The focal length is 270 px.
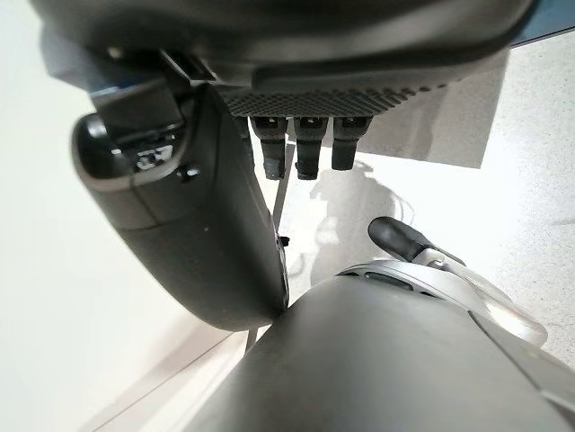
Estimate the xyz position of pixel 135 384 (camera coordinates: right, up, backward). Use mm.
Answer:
(-190, -199, -342)

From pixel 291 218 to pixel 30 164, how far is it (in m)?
0.555

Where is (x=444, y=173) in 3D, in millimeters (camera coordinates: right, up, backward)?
(330, 110, -572)

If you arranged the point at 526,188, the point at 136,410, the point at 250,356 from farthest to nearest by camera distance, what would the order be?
the point at 526,188, the point at 136,410, the point at 250,356

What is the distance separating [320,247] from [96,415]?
517mm

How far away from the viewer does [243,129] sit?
0.133m

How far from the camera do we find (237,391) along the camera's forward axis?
0.216 ft

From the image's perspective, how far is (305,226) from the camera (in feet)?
2.319

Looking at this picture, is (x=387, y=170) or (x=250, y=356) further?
(x=387, y=170)

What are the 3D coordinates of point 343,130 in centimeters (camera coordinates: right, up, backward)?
(2.9, 4.8, -13.8)

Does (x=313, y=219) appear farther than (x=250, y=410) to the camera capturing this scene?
Yes

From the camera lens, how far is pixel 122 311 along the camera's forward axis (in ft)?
1.003

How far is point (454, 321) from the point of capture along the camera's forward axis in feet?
0.252

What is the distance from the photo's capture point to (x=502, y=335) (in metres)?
0.076

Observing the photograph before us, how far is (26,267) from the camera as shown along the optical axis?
0.711ft

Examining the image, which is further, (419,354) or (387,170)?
(387,170)

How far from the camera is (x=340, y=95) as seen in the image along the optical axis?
0.065 m

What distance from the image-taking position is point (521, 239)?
1.755 feet

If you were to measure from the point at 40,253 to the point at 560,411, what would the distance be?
31.0 centimetres

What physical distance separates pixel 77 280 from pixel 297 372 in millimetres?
276

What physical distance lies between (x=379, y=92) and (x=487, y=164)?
0.620 metres

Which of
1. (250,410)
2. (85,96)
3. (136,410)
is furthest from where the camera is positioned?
(136,410)

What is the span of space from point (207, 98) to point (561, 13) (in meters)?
0.220
